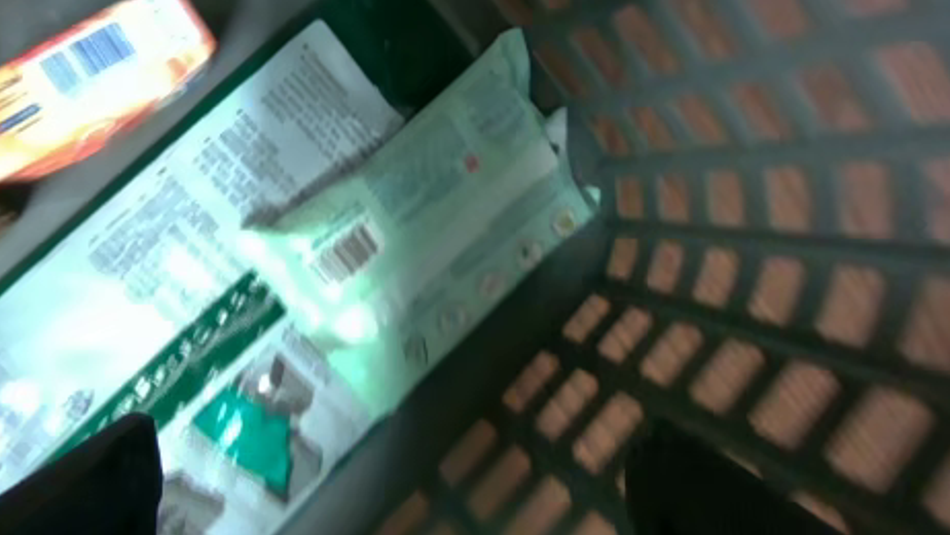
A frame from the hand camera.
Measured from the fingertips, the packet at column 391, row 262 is fourteen centimetres away.
